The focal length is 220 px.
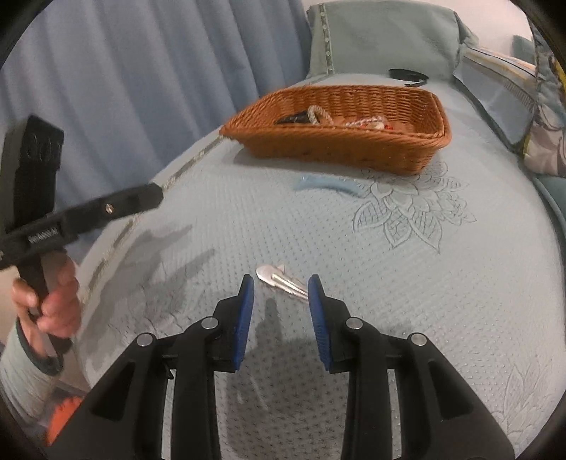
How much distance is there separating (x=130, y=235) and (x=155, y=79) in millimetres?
446

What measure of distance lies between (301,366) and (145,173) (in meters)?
0.592

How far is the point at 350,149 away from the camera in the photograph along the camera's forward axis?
0.214 meters

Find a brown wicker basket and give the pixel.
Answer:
(353, 145)

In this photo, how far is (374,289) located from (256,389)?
0.108m

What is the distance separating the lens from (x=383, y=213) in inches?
7.28

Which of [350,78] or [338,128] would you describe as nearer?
[338,128]

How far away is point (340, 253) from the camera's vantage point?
170 millimetres

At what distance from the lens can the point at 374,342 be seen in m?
0.064

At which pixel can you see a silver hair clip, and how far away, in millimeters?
(279,279), 158 millimeters

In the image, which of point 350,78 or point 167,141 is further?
point 350,78

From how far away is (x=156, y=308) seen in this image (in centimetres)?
18.0

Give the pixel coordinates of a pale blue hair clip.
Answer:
[325,184]

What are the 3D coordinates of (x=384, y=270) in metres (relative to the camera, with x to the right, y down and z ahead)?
(0.077, 0.030, 0.150)

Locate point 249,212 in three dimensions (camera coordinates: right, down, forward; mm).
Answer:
(-35, -19, 234)

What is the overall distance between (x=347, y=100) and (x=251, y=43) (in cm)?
64.9

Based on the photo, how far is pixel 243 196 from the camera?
25.5 centimetres

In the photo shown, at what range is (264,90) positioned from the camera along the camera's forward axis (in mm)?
777

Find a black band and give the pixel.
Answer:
[406,76]

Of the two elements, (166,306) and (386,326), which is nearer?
(386,326)

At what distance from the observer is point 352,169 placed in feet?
0.786
